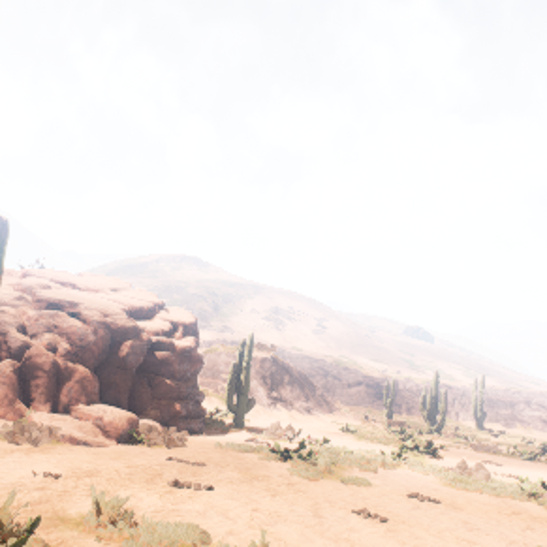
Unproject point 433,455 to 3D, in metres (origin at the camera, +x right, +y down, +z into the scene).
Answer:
(5.41, 6.34, 21.37)

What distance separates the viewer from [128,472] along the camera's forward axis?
1052 centimetres

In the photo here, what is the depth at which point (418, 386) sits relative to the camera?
63346mm

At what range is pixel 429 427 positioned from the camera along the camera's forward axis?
3666 cm

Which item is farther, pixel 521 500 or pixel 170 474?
pixel 521 500

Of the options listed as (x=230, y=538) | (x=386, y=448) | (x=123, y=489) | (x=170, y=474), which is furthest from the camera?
(x=386, y=448)

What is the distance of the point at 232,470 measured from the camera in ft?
40.7

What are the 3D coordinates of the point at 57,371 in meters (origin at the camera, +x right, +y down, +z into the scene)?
(-5.86, 2.67, 15.83)

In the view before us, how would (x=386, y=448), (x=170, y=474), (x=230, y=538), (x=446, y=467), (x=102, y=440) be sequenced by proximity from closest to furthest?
(x=230, y=538) < (x=170, y=474) < (x=102, y=440) < (x=446, y=467) < (x=386, y=448)

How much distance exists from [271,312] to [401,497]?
64617 millimetres

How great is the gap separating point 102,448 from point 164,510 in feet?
16.7

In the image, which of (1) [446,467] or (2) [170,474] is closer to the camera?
(2) [170,474]

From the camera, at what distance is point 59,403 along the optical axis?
1539 centimetres

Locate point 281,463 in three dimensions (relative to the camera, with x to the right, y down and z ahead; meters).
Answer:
(0.11, 4.57, 14.53)

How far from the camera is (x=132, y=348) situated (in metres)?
17.1

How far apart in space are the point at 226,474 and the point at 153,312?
10.5 meters

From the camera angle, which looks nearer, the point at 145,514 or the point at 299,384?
the point at 145,514

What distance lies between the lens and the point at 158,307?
2216 centimetres

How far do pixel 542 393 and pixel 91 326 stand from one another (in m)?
59.7

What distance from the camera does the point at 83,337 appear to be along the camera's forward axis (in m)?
16.5

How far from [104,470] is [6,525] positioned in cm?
435

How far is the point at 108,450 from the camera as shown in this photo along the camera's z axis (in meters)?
12.6

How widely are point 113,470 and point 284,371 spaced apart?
25.7 metres
